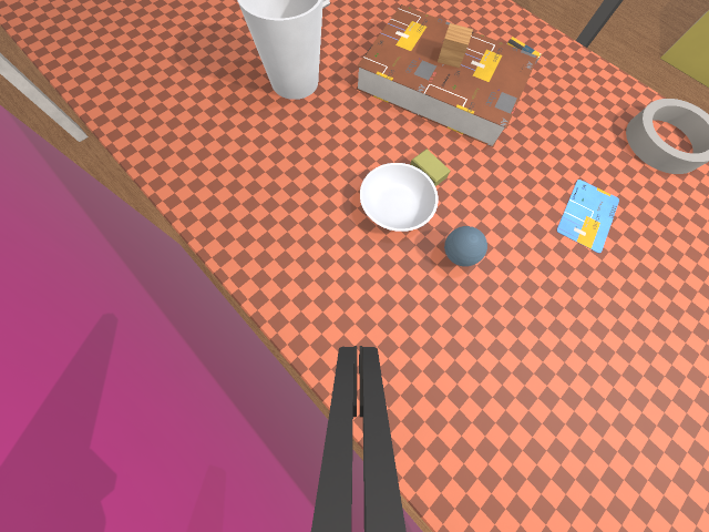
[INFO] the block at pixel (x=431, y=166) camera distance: 35.9 cm.
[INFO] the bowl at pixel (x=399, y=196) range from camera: 35.9 cm.
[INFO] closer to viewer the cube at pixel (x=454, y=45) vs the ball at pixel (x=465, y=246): The ball.
